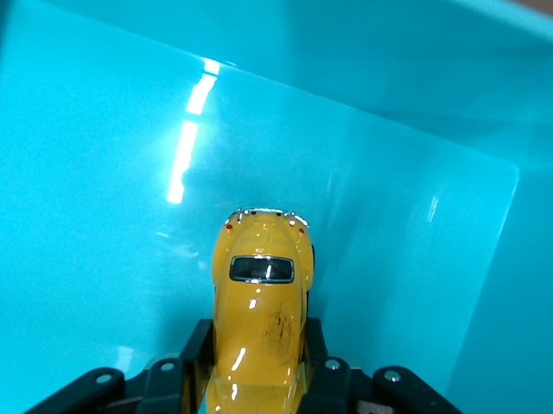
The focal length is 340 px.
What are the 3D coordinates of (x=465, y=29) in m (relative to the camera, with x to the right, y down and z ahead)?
(0.055, -0.053, 0.097)

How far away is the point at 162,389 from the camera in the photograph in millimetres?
99

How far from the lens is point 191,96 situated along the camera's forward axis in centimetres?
17.1

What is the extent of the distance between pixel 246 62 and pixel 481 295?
0.189 metres

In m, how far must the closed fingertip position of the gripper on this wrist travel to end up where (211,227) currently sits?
0.062

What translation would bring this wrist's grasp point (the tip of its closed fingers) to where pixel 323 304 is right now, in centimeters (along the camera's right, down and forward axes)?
(3.6, -0.8, 3.0)

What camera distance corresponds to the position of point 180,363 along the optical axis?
117mm

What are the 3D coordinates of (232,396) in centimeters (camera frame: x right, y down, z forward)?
(-1.9, 7.5, 13.5)

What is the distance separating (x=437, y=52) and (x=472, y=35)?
0.014 metres

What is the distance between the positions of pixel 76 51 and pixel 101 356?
162 mm

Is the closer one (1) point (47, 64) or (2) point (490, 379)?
(1) point (47, 64)

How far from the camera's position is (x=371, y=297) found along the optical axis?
0.196 m

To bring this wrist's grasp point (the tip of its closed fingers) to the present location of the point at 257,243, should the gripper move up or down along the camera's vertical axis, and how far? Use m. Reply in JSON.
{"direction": "up", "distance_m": 0.048}

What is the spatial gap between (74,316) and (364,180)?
175mm

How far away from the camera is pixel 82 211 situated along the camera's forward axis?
0.582ft

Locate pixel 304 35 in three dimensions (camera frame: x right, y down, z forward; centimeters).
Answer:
(1.0, -6.7, 12.7)

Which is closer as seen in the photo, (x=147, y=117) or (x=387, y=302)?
(x=147, y=117)

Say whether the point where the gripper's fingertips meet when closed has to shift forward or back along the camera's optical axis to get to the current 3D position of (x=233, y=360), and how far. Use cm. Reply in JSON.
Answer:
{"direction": "back", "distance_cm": 2.9}

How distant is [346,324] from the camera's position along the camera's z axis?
0.647 ft

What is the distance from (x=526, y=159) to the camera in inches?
7.10

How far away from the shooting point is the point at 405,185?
185mm

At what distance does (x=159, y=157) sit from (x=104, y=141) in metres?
0.029

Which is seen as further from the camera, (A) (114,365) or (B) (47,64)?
(A) (114,365)

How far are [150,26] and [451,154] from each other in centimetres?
16.9

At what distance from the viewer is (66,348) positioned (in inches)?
7.22
